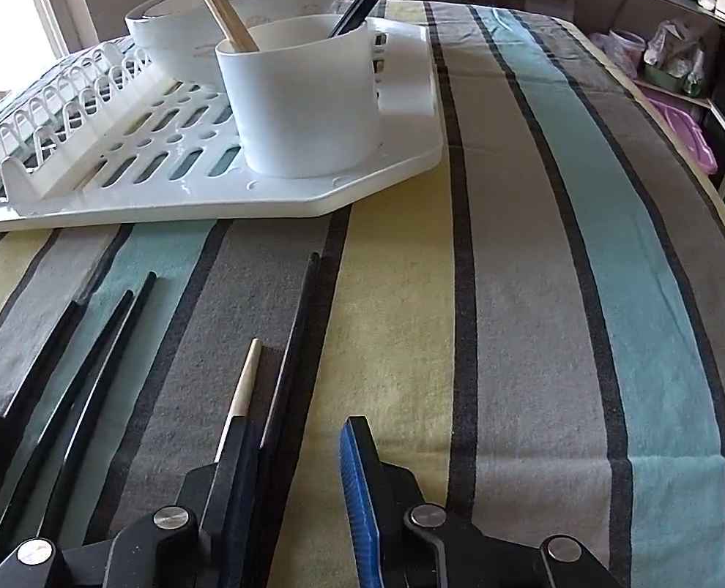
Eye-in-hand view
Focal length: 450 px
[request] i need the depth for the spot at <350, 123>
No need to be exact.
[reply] 18 centimeters
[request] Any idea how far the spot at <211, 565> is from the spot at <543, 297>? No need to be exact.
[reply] 14 centimeters
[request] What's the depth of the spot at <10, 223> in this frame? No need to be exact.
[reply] 19 centimeters
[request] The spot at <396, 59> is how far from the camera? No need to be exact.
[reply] 29 centimeters
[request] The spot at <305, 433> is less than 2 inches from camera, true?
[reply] No
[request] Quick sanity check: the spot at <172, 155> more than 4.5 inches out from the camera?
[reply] Yes
